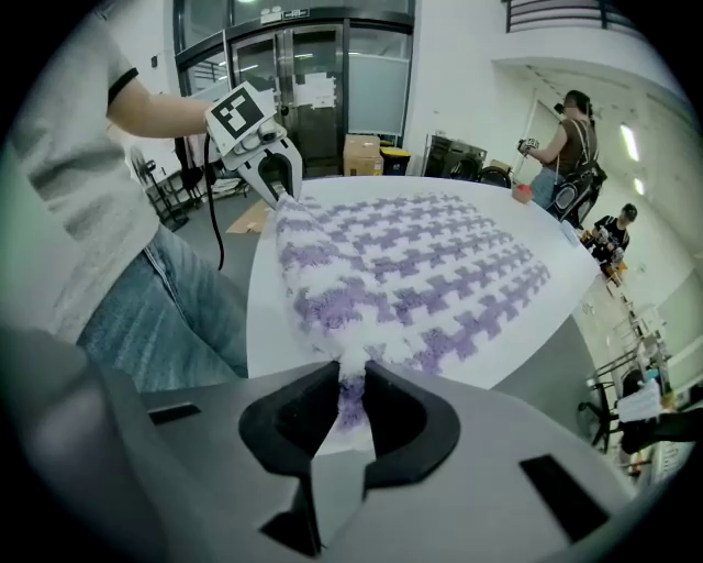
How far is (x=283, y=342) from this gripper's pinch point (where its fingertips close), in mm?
104

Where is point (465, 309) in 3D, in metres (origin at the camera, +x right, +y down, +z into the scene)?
(0.127, 0.035, 0.169)

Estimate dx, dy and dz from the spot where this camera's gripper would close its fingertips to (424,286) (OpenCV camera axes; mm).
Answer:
(90, -44, 84)

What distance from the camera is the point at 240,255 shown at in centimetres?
148.9

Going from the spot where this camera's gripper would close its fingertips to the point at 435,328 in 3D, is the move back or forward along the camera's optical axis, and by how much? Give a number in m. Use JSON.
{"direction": "forward", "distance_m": 0.051}

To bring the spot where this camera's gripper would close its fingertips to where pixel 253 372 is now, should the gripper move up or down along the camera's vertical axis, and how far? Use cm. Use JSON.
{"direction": "down", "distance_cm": 4.9}

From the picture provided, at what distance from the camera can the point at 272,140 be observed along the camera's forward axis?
0.20 meters

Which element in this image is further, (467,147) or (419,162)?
(419,162)

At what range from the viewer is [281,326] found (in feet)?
0.62

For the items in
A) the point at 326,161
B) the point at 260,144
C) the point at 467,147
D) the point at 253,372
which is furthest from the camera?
the point at 326,161

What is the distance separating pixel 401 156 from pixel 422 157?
0.41 m

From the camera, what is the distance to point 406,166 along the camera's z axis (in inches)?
86.47

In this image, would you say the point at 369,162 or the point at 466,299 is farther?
the point at 369,162

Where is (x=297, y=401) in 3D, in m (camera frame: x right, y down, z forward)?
(-0.025, 0.053, 0.060)

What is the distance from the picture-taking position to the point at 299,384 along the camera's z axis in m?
0.07

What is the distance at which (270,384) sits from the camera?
6.5 cm

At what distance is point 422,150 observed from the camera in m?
2.20

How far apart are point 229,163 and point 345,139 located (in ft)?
9.12

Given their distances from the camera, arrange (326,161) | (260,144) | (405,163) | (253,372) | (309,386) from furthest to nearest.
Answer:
(326,161) → (405,163) → (260,144) → (253,372) → (309,386)

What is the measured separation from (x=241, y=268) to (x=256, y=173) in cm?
149.0

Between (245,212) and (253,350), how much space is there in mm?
2586

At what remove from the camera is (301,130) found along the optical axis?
2.16 metres

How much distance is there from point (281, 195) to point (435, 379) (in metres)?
0.31

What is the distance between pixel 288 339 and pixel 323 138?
332.6 cm

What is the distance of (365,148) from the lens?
2.02 m

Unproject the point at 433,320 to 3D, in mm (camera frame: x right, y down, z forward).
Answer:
(83, 44, 163)

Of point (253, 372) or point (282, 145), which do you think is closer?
point (253, 372)
